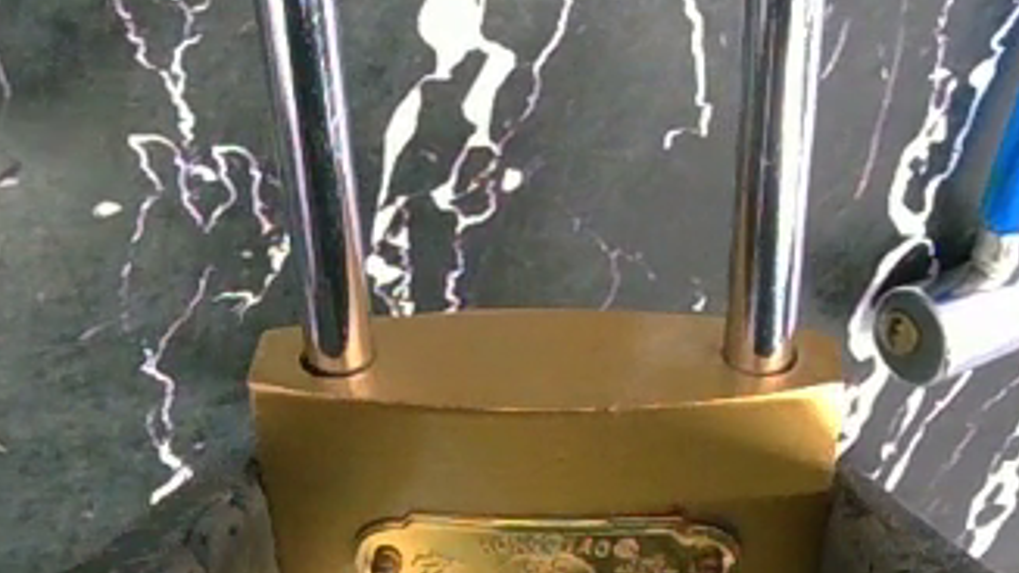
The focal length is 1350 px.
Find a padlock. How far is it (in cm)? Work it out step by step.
Pixel: (540, 468)
Edge pixels: (285, 149), (812, 138)
Apparent size = sqrt((812 - 285)^2 + (149 - 138)^2) = 527 px
Actual size: about 4.7 cm
Depth = focal length * actual size / apparent size = 1350 * 4.7 / 527 = 12.0 cm
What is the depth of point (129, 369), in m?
0.219
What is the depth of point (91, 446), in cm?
22.4
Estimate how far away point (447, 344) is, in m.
0.134
